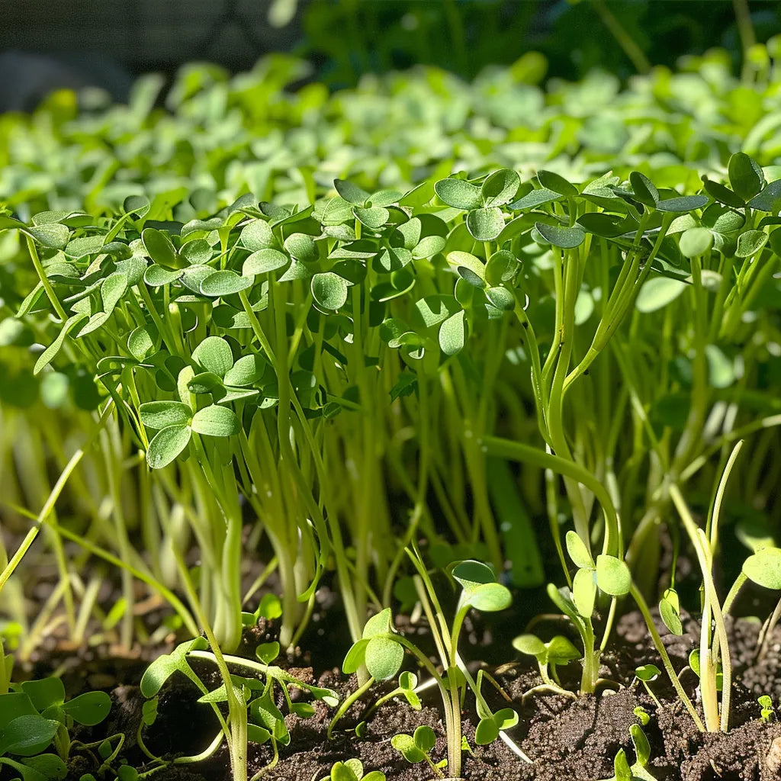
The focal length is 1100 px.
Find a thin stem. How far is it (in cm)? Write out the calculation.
Location: (665, 656)
Edge pixels: (632, 581), (700, 731)
Size in the image = √((700 - 632)² + (731 - 581)²) = 165 px
True size ≈ 3.1 cm
Depth = focal length · true size / size in the image = 1100 · 3.1 / 165 = 20.7 cm
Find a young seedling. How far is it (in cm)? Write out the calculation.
Location: (580, 613)
Edge pixels: (554, 689), (600, 554)
Size in the image = √((600 - 554)² + (689 - 554)²) = 143 px
True size ≈ 2.6 cm
Depth = focal length · true size / size in the image = 1100 · 2.6 / 143 = 20.0 cm
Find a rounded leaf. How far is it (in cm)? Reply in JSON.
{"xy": [682, 204], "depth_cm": 18.7}
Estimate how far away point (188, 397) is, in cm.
19.4
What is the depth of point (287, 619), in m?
0.232
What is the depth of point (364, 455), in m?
0.238
